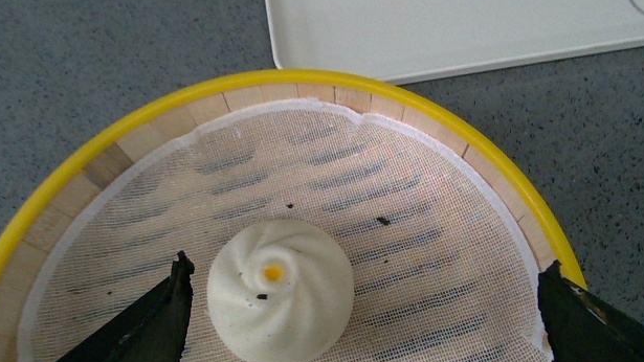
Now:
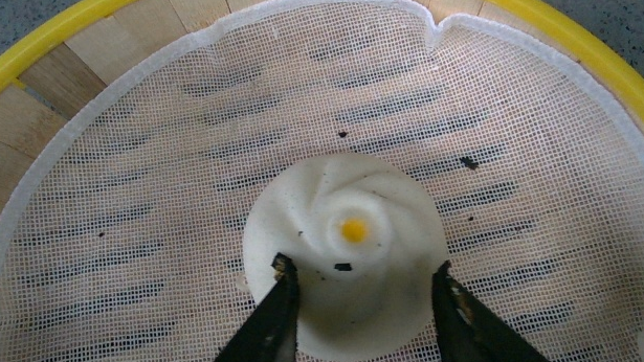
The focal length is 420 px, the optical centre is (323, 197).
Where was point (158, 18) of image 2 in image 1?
[180, 119]
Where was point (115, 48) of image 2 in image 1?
[148, 141]
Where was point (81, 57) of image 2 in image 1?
[124, 148]
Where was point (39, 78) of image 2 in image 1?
[94, 165]
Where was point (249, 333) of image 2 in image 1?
on the gripper
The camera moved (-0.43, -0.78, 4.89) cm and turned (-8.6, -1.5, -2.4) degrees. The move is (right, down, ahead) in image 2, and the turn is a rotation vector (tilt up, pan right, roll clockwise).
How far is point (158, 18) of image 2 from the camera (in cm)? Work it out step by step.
Same point in image 1: (180, 119)
Lens distortion: small
Without the rotation = (180, 119) rotated by (8.6, 1.5, 2.4) degrees = (191, 46)
Disparity in x = 191 − 158 = 33 px
Pixels from centre = 191 − 323 = -132 px
Depth = (focal length × move right − pixels from centre × move ahead) ÷ disparity = (420 × (-0.43) − (-132) × 4.89) ÷ 33 = (-180.6 − (-645.48)) ÷ 33 = 464.88 ÷ 33 = 14.1 cm
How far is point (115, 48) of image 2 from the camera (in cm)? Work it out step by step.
Same point in image 1: (148, 141)
Lens distortion: small
Without the rotation = (148, 141) rotated by (8.6, 1.5, 2.4) degrees = (159, 69)
Disparity in x = 159 − 115 = 44 px
Pixels from centre = 159 − 323 = -164 px
Depth = (focal length × move right − pixels from centre × move ahead) ÷ disparity = (420 × (-0.43) − (-164) × 4.89) ÷ 44 = (-180.6 − (-801.96)) ÷ 44 = 621.36 ÷ 44 = 14.1 cm
